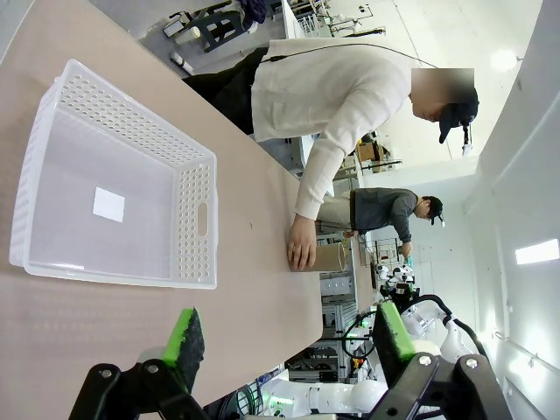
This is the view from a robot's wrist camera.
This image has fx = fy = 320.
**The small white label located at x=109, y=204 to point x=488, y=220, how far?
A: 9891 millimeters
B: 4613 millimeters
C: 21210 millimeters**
B

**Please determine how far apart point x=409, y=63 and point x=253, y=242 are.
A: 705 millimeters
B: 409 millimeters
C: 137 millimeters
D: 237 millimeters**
A

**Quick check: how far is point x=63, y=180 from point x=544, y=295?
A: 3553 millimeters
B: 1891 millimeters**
A

